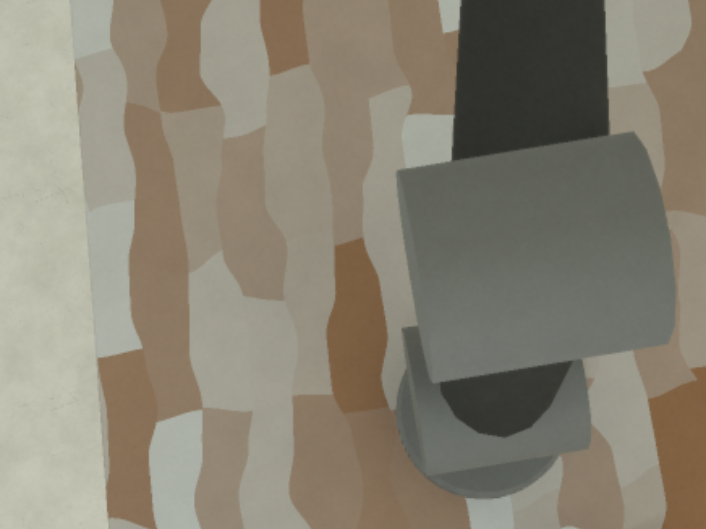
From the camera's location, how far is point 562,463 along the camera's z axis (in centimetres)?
119.4

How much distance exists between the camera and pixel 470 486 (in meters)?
1.16

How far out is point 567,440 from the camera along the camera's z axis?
1.01m

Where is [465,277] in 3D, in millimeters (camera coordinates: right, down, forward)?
(53, 6, 667)

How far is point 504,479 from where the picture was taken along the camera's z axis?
3.798 ft

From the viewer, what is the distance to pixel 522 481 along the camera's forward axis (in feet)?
3.79

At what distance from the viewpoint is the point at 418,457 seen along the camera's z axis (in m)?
1.16

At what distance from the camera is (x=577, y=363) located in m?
0.99

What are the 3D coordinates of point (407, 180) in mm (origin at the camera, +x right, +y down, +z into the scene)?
(26, -41, 695)

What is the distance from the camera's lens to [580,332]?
0.68m

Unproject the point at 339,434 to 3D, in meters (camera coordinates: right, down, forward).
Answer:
(-0.012, 0.143, 1.205)

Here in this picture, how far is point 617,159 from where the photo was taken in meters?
0.69
